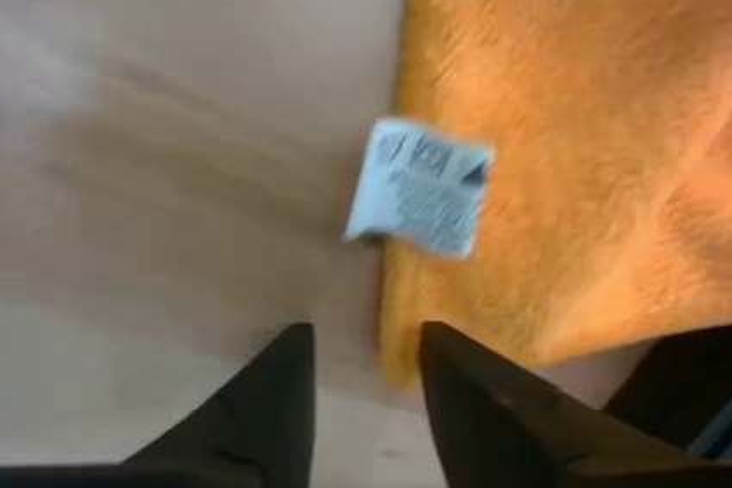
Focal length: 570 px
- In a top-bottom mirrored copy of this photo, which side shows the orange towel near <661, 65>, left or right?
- Right.
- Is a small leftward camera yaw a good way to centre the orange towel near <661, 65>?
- No.
